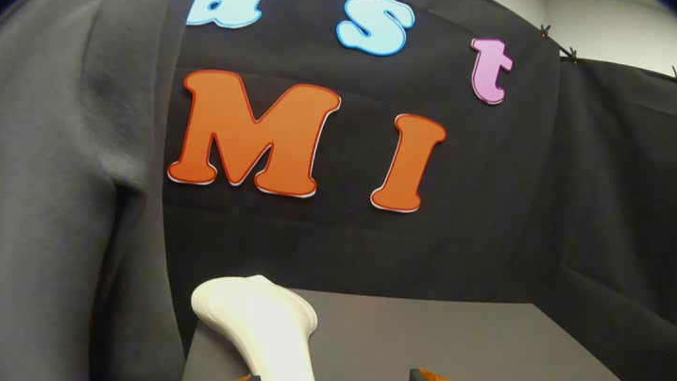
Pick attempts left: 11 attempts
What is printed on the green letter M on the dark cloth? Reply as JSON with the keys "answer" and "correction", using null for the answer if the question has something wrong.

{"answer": null, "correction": "The letter M on the cloth is orange, not green."}

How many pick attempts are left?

There are 11 pick attempts left.

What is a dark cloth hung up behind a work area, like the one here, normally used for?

It is used as a plain backdrop to cover what is behind it.

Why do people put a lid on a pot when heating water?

A lid keeps the heat in, so the water boils sooner.

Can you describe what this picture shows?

A smooth white object with a rounded, widened top stands at a grey surface, in front of dark cloth decorated with colourful cut-out letters.

Between the table at <480, 349> and the cream-white garment steamer at <282, 376>, what's the distance? I need it in millimetres. Roughly is fine.

259

distance camera the point at <466, 294>
I need it in millimetres. Roughly is fine.

1047

